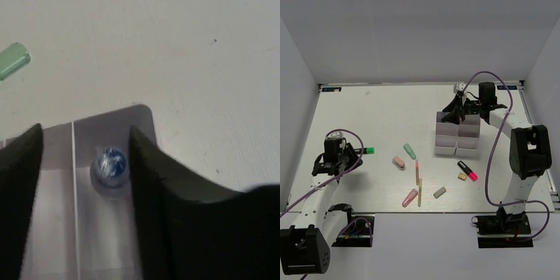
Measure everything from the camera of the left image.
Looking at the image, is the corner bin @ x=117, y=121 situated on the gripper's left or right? right
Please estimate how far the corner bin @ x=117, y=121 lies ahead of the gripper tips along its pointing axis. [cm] approximately 2.4 cm
